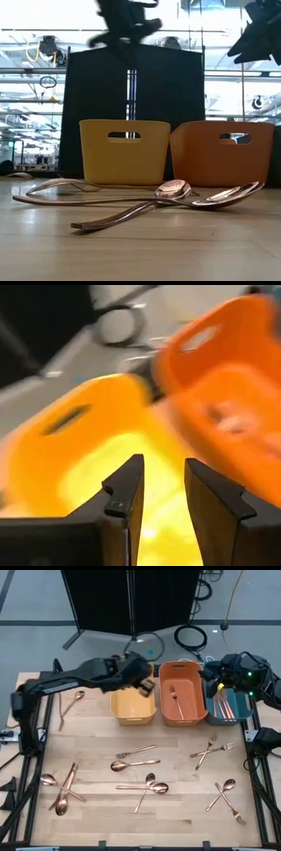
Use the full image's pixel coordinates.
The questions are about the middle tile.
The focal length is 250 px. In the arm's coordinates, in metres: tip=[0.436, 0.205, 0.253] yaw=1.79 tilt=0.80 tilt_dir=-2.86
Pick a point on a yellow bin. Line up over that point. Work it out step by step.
Yellow bin: pixel (89, 442)
Going straight down, the gripper lands at: (166, 524)
Gap right in the image ≈ -0.104 m
Gap up in the image ≈ 0.108 m
Image right, in the arm's axes = (cos(yaw), sin(yaw)) = (cos(1.79), sin(1.79)) = (-0.217, 0.976)
Image up, in the arm's axes = (-sin(yaw), cos(yaw)) = (-0.976, -0.217)
Move = gap right × image right + gap up × image up = -0.104 × (-0.217, 0.976) + 0.108 × (-0.976, -0.217) = (-0.083, -0.125) m
New position = tip + move = (0.436, 0.205) + (-0.083, -0.125) = (0.353, 0.080) m
Distance to move = √((-0.083)² + (-0.125)²) = 0.150 m
Lined up before moving (within 0.02 m)? 0.150 ≥ 0.02, so no
